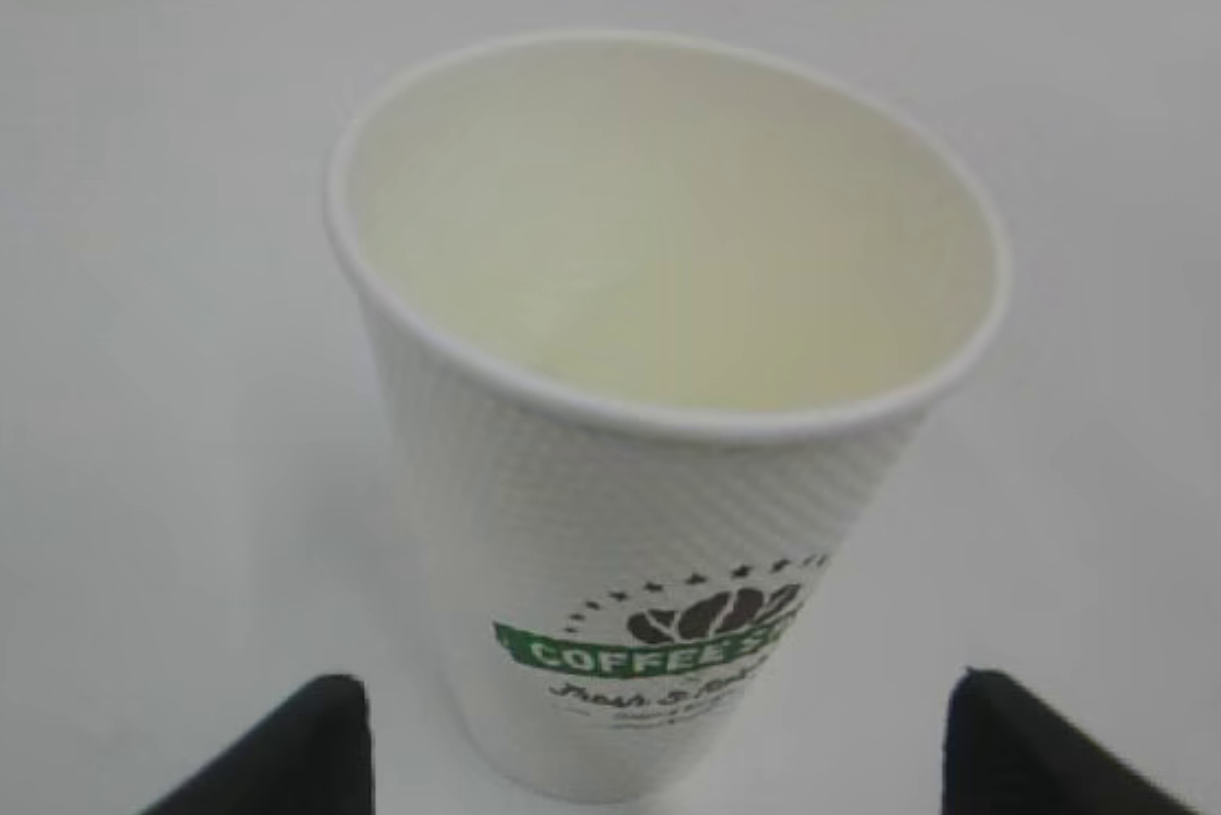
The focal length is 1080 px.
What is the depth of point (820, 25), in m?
0.46
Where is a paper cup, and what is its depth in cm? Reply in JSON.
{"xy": [626, 548], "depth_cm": 13.4}
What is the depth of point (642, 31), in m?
0.43
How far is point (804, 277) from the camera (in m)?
0.18
